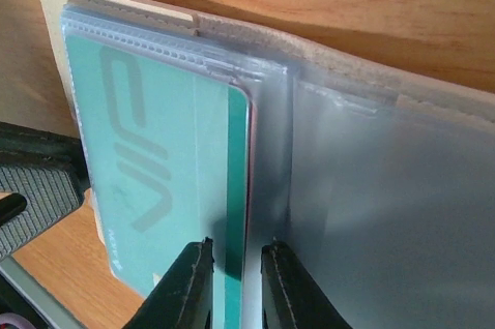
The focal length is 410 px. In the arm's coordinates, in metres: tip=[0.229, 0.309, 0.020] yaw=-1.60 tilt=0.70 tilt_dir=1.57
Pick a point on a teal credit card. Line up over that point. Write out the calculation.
Teal credit card: pixel (154, 162)
Spot straight below the gripper: (238, 261)
Gap right in the picture ≈ -0.026 m
Gap up in the picture ≈ 0.019 m
Picture right, in the arm's axes = (cos(yaw), sin(yaw)) = (cos(-1.60), sin(-1.60)) = (-0.029, -1.000)
Picture up, in the arm's axes = (-sin(yaw), cos(yaw)) = (1.000, -0.029)
Move = gap right · picture right + gap up · picture up = -0.026 · (-0.029, -1.000) + 0.019 · (1.000, -0.029) = (0.020, 0.025) m
Goal = tip + move = (0.229, 0.309) + (0.020, 0.025) = (0.249, 0.334) m
Distance to move = √(0.020² + 0.025²) = 0.032 m
Lined up before moving (within 0.02 m)? 0.032 ≥ 0.02, so no
